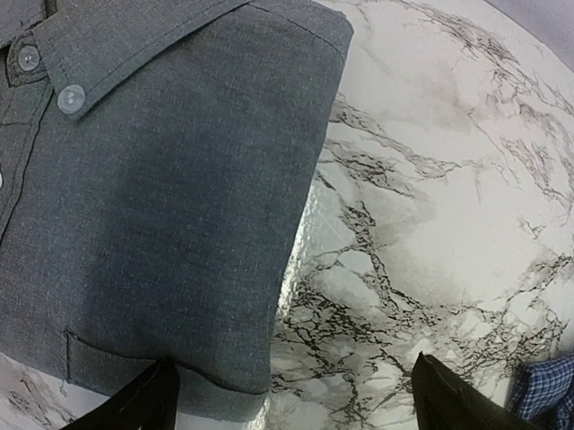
Q: Assuming grippers parked at each side edge of the image and the closer one picks things up, will the right gripper pick up the collar at (94, 42)?
A: no
Q: Suppose two copies of the collar at (94, 42) slid sideways at the same speed in opposite directions. Which way, left or right, is the one that exits the photo first going?
A: left
